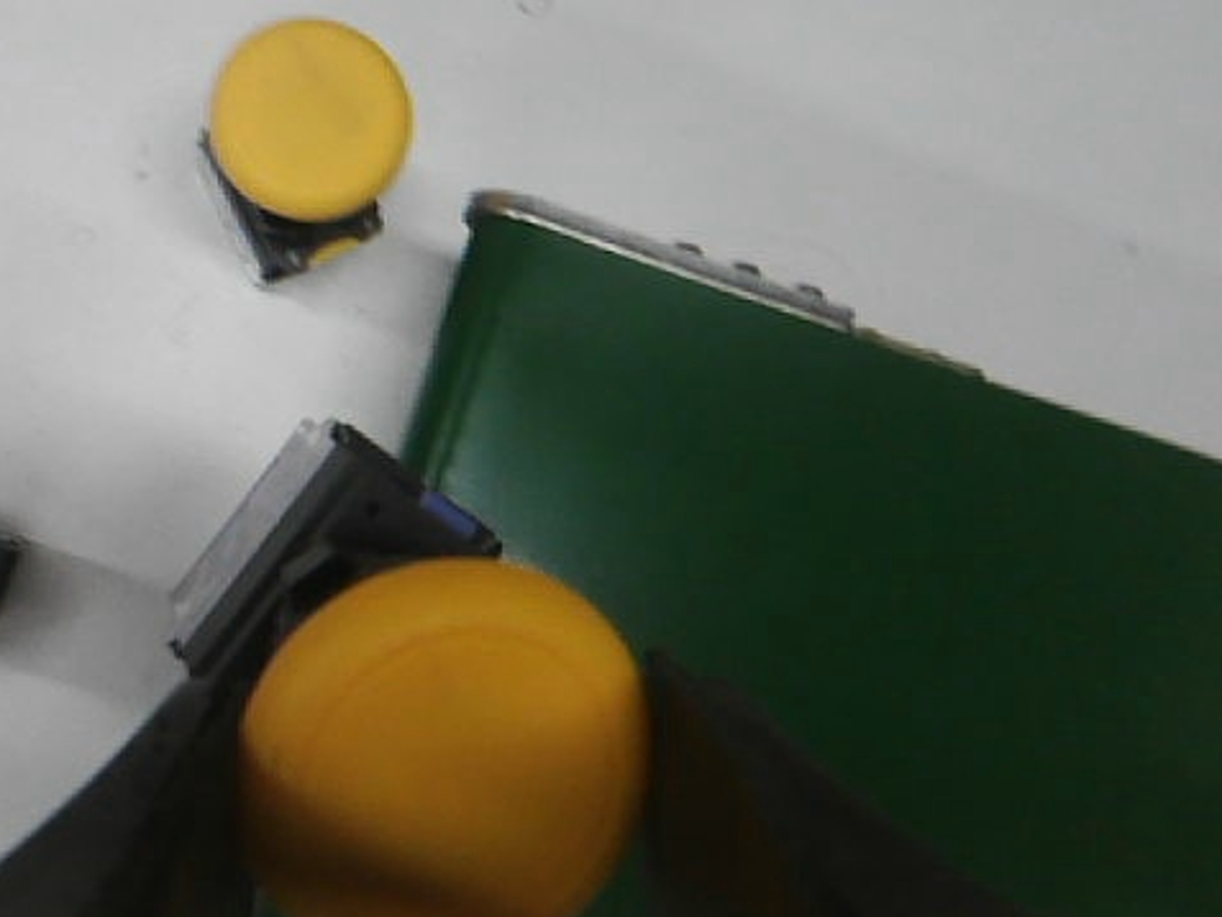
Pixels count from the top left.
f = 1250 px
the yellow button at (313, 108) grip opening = 3.7 centimetres
